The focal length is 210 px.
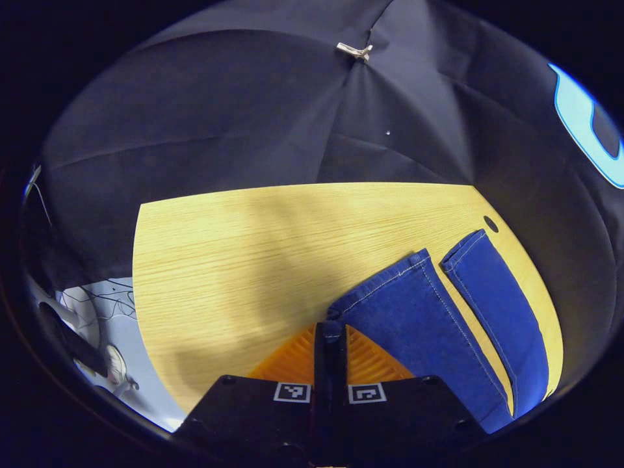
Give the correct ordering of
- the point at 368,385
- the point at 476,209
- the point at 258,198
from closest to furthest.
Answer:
the point at 368,385 → the point at 258,198 → the point at 476,209

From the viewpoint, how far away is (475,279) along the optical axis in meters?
0.216

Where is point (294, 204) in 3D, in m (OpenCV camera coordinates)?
(-0.021, -0.040, 0.246)

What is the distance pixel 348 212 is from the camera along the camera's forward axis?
25.4cm

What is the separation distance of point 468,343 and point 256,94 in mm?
614

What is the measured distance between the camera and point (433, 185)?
0.371 meters

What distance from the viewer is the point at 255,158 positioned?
489mm

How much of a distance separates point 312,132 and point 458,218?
412mm

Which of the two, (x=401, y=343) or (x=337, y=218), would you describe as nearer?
(x=401, y=343)

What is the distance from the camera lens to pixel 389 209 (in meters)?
0.276

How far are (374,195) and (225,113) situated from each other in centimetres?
39.6

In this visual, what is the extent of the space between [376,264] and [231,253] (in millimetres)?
148

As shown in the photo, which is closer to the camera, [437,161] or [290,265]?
[290,265]

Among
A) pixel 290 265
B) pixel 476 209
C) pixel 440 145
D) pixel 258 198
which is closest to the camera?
pixel 290 265

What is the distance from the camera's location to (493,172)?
0.392 meters

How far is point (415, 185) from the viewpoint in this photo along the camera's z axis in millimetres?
345

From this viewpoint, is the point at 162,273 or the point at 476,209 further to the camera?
the point at 476,209

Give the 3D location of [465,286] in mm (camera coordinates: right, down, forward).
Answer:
(195, 76, 206)

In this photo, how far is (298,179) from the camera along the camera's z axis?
1.852 ft

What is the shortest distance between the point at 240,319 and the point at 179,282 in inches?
2.66

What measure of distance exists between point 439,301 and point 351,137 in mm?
507

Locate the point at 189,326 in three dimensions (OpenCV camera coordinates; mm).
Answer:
(-101, 83, 132)

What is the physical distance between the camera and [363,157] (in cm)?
54.9
